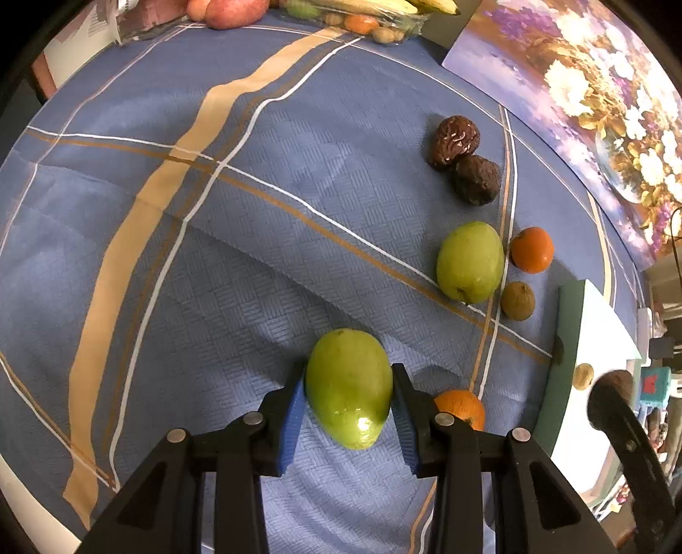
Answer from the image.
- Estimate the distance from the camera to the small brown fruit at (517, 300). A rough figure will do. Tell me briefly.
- 143 millimeters from the camera.
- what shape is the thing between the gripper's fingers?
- oval, like an egg
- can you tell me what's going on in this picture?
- a black gripper is at a green fruit over a blue striped cloth, with other fruits scattered nearby and a flower picture in the corner.
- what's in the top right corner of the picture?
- it's a colorful picture of flowers, mostly white and purple.
